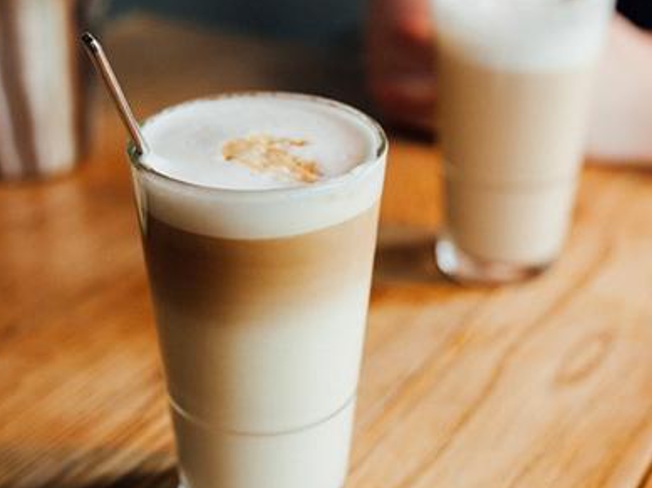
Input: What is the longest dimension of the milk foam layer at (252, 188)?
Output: approx. 8.0 cm
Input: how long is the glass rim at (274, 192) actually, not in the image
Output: approx. 8.9 cm
